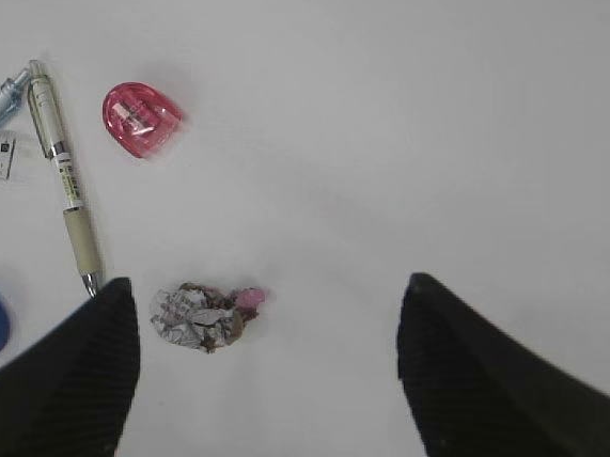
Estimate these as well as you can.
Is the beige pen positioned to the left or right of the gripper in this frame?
left
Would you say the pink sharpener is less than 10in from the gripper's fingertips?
yes
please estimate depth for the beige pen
12.4in
